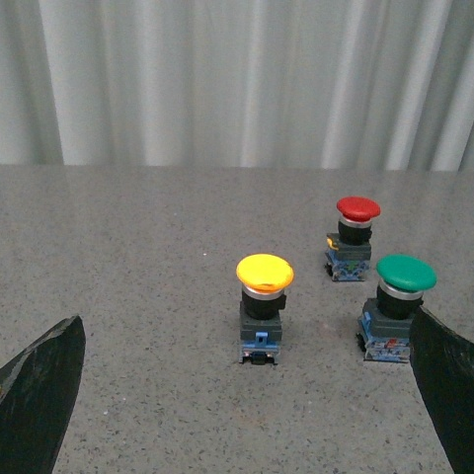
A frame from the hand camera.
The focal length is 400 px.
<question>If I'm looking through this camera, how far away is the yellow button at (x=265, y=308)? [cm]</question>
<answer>27.0 cm</answer>
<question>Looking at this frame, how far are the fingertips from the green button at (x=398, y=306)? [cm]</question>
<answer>21.4 cm</answer>
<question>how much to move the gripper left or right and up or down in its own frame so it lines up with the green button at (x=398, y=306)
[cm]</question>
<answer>right by 12.5 cm, down by 10.8 cm</answer>
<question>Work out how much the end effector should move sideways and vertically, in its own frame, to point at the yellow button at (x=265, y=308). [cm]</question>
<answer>right by 3.2 cm, down by 10.7 cm</answer>
